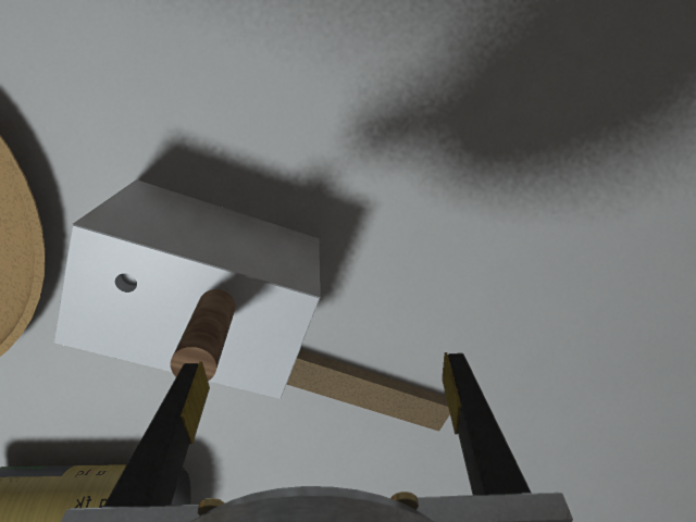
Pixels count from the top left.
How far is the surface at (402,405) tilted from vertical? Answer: 90°.
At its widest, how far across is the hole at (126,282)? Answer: 9 millimeters.
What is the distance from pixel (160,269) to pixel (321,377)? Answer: 136 millimeters.
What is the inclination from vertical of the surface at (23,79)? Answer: 90°.
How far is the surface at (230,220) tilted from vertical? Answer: 0°.
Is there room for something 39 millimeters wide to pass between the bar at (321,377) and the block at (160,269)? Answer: No.
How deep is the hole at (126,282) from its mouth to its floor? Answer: 7 millimeters.
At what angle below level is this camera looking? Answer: 66°.
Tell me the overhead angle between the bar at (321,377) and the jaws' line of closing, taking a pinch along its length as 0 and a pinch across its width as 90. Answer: 26°.
